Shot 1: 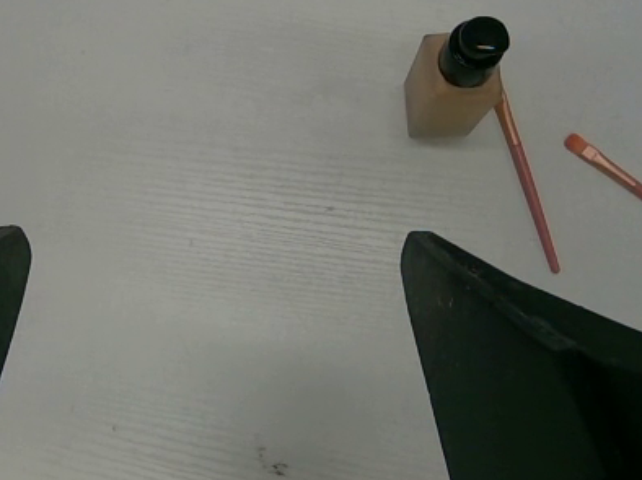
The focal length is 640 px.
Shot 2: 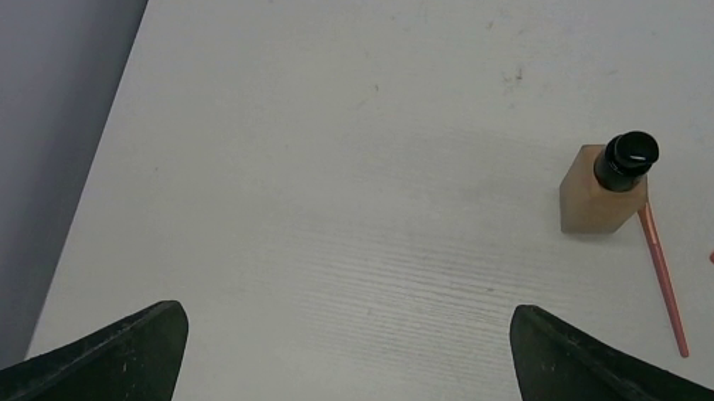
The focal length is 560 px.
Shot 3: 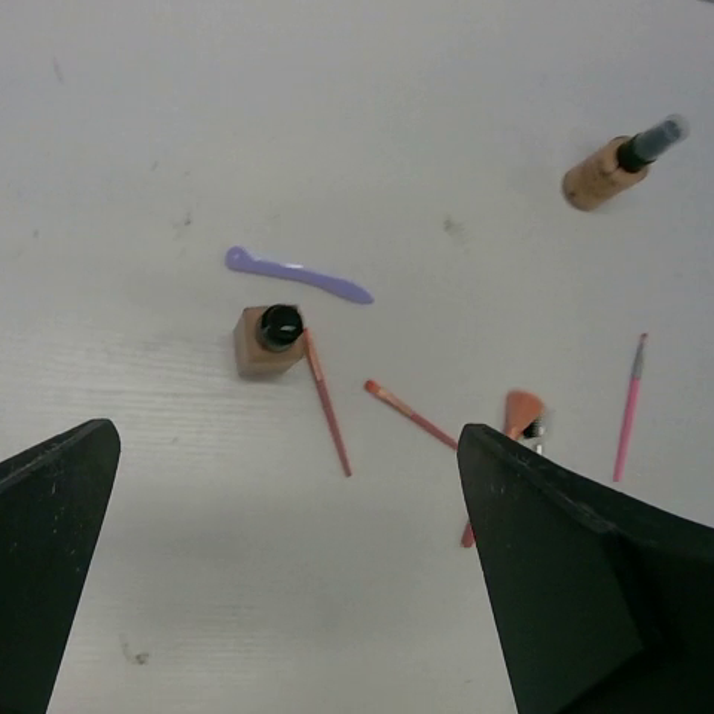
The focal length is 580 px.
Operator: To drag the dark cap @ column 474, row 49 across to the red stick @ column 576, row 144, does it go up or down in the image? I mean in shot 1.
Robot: Down.
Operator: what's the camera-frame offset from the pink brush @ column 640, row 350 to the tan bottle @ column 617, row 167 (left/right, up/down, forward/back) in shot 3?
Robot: 3.8 centimeters to the left, 12.9 centimeters up, 4.0 centimeters back.
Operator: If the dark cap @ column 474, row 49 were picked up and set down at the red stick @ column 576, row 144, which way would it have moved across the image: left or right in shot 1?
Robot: Right.
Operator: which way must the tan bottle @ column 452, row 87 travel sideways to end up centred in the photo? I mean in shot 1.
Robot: Left.
